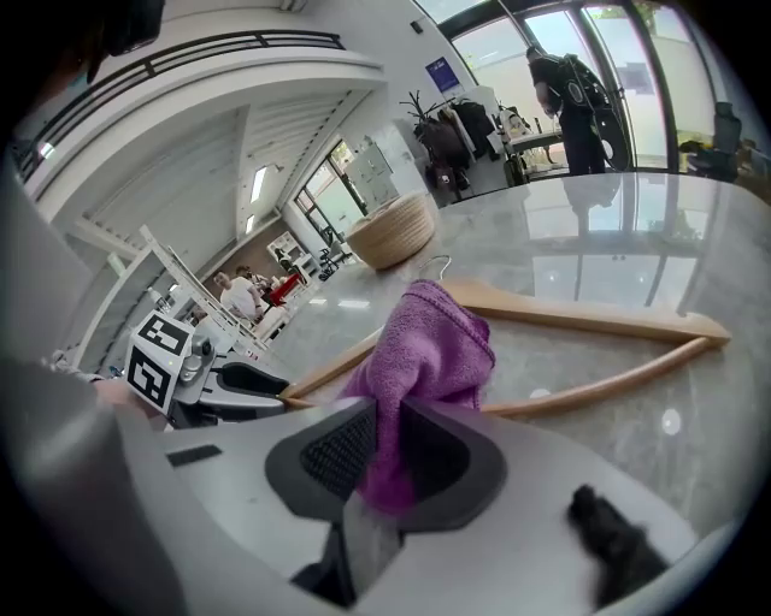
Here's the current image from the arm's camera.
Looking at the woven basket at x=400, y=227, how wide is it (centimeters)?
9.8
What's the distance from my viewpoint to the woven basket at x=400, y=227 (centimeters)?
30.2
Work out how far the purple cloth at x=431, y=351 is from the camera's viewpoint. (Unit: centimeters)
10.2
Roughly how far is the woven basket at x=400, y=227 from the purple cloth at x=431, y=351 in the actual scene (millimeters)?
259
